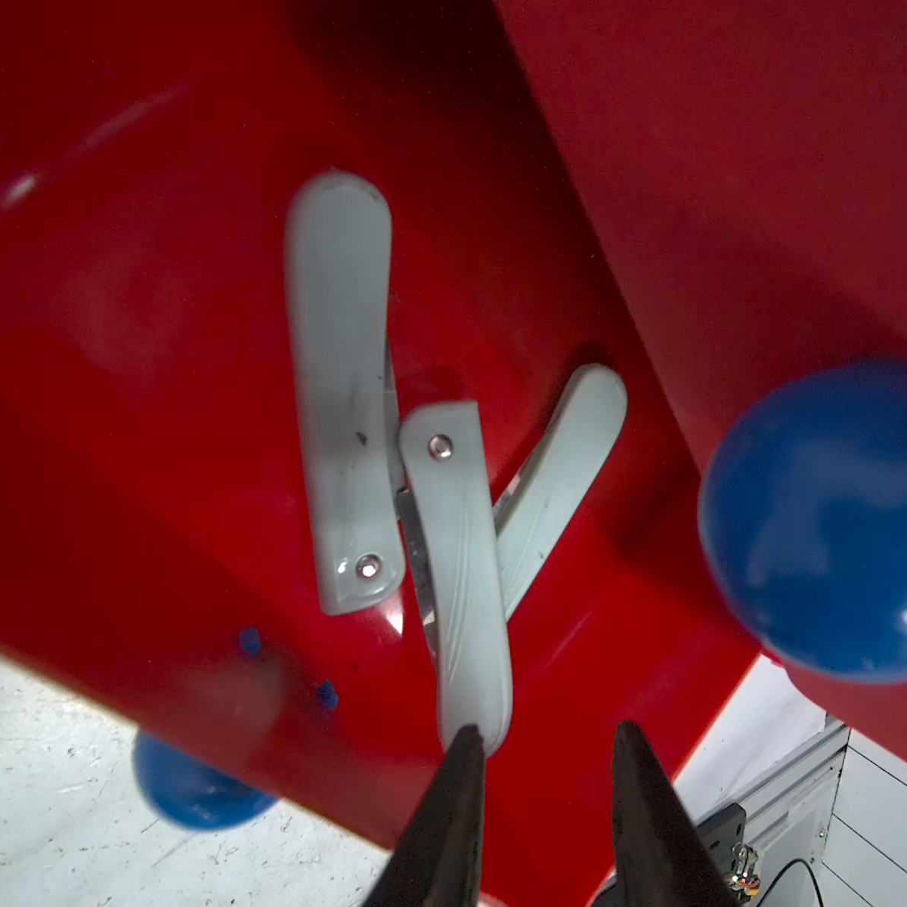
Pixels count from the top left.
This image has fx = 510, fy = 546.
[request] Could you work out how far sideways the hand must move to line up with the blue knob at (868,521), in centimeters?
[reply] Something like 3.0 cm to the right.
